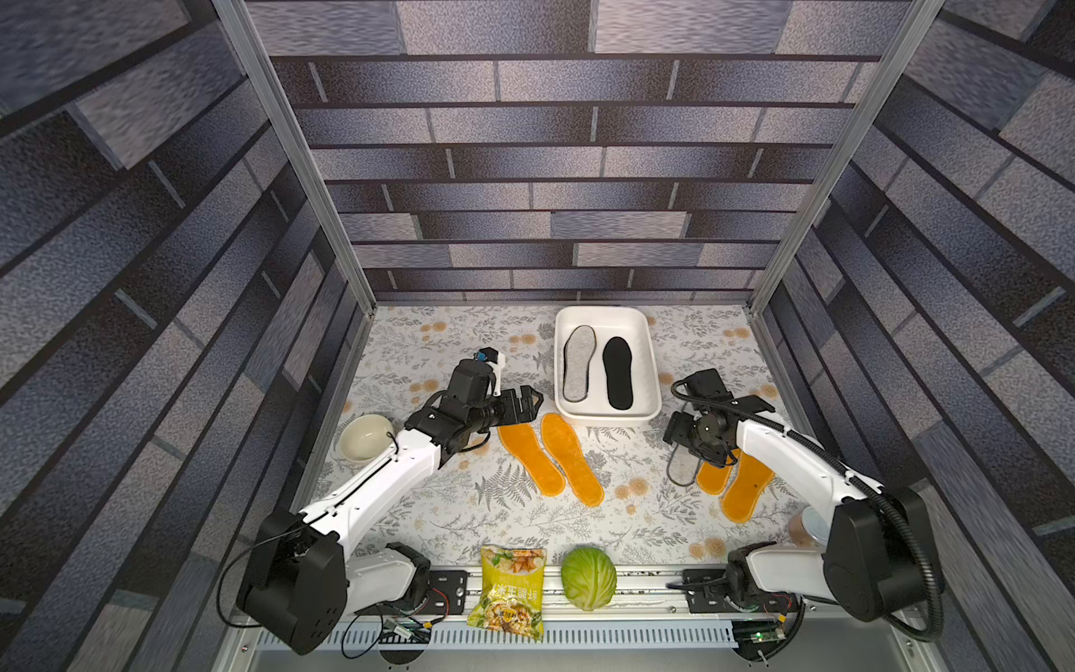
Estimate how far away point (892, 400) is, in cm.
78.6
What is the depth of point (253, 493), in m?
0.785
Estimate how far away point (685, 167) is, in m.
0.958
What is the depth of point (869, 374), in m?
0.839
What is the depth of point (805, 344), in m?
1.050
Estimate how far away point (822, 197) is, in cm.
97.6
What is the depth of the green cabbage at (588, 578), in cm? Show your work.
Physical size ~ 10.0 cm
Endpoints: (559, 578), (616, 578)
Size in pixels = 616 - 559 = 57 px
Focal length ~ 410 px
Depth = focal length * physical size / size in pixels = 410 * 10.0 / 57 = 71.9 cm
